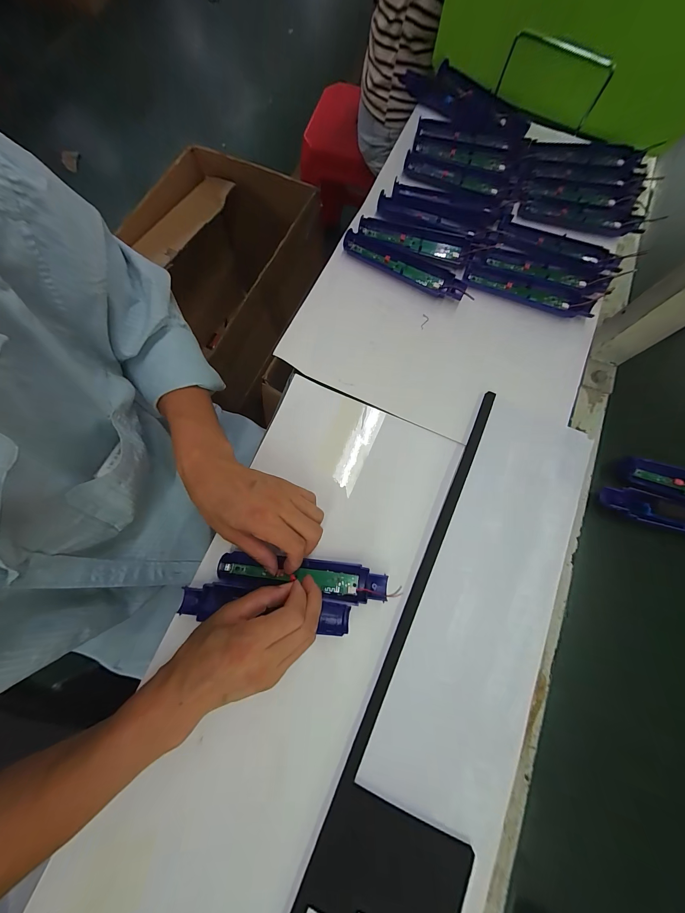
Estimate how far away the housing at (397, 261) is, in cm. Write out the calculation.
Edges: (343, 240), (468, 294)
Actual span: about 18.6 cm
Apparent span = sqrt((468 - 343)^2 + (294 - 240)^2) = 136 px
Focal length: about 300 px
Distance = focal length * actual span / apparent span = 300 * 18.6 / 136 = 41.0 cm
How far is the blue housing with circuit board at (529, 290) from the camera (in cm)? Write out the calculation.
Edges: (463, 272), (591, 312)
Actual span: about 17.9 cm
Apparent span = sqrt((591 - 463)^2 + (312 - 272)^2) = 134 px
Distance = focal length * actual span / apparent span = 300 * 17.9 / 134 = 40.1 cm
